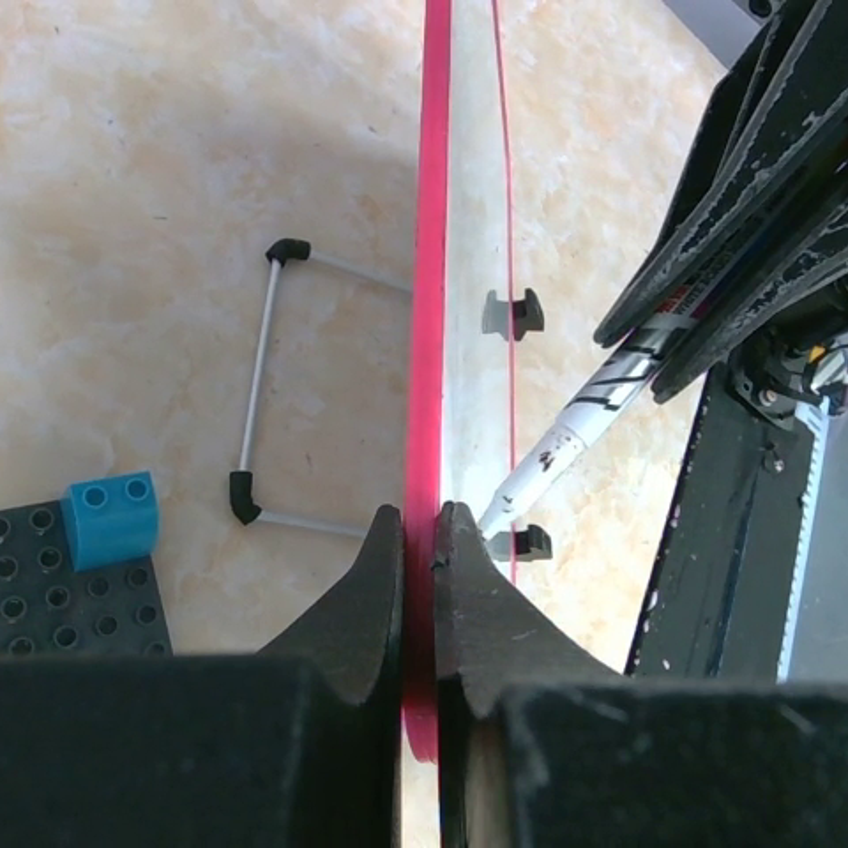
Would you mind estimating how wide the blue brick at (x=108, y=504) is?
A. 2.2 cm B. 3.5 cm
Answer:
B. 3.5 cm
